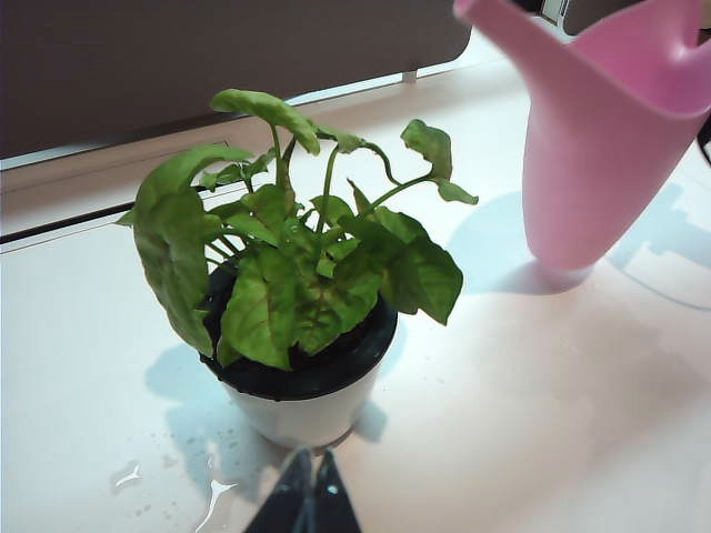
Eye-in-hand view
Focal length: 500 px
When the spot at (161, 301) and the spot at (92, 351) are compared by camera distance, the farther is the spot at (92, 351).
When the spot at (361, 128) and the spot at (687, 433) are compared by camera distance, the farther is the spot at (361, 128).
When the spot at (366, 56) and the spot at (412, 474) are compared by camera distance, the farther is the spot at (366, 56).
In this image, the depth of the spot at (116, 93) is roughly 60.7 cm.
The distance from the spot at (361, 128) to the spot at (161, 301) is 55.4 cm.
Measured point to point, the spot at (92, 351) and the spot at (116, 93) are 32.9 cm apart.
